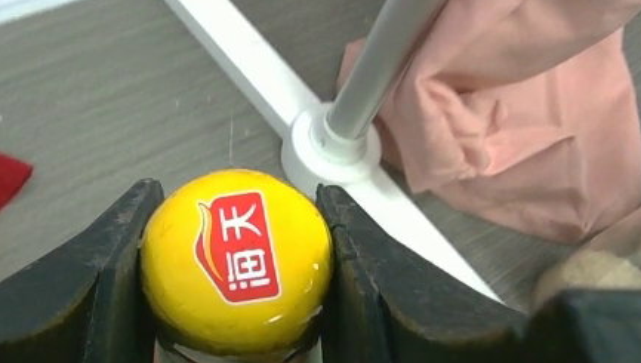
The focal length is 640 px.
### If you measured straight from pixel 95,335 to pixel 88,117 with a ruler, what would you get?
33.0 cm.

### Estimate depth: pixel 105,258.
9.4 cm.

### From this vantage point, how far off is pixel 88,117?
38.2 cm.

